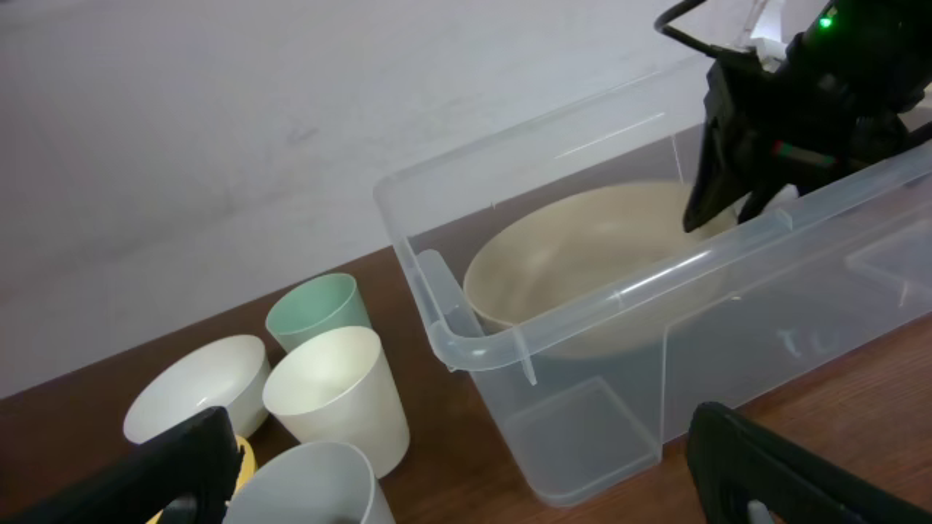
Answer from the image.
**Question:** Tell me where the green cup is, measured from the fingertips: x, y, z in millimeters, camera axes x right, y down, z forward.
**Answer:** -129, 0, 306

